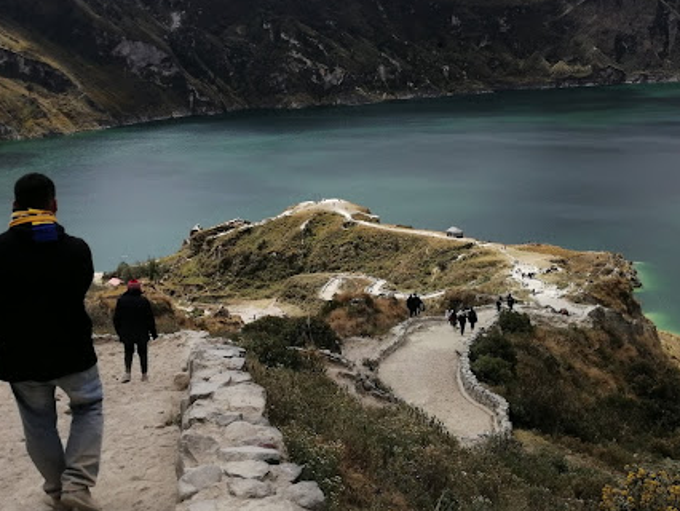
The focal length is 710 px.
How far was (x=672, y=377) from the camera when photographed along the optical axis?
1055 inches

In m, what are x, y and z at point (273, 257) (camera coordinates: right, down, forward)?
(-6.16, 0.24, 65.35)

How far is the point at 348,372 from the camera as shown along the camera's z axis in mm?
21236

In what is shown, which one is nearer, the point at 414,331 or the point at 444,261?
the point at 414,331

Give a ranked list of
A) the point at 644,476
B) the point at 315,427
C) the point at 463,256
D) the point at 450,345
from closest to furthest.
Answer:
the point at 315,427
the point at 644,476
the point at 450,345
the point at 463,256

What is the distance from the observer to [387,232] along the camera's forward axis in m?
63.5

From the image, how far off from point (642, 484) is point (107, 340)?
430 inches

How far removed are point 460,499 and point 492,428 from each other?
12.6 meters

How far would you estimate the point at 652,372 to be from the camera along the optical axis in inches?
1062

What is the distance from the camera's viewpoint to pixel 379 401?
1925 cm

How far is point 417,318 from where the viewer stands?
3150cm

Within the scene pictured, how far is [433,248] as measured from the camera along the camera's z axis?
190 ft

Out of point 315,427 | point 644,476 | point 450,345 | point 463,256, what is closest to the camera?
point 315,427

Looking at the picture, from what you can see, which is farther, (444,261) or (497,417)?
(444,261)

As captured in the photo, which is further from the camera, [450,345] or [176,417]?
[450,345]

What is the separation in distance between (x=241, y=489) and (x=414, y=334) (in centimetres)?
2422

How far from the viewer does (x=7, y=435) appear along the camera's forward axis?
29.5ft

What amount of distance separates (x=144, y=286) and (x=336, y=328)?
26.4 meters

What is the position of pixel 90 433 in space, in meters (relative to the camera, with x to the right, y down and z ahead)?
(-2.11, 1.51, 5.92)

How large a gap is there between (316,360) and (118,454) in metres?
10.4

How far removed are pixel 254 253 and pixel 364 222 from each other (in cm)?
1098

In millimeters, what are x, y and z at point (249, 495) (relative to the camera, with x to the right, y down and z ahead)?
(-738, 1962, 5764)

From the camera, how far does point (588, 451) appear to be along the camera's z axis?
18430mm
